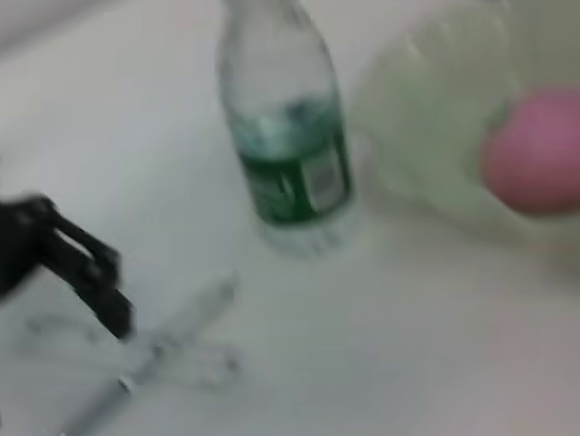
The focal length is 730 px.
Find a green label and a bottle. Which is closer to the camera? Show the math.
Green label: at (295, 192), depth ≈ 38.5 cm
Bottle: at (279, 89), depth ≈ 34.9 cm
Compare the depths: 34.9 < 38.5
Closer to the camera: bottle
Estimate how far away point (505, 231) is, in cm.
38.0
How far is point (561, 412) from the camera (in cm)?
32.1
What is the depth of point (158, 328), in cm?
42.7
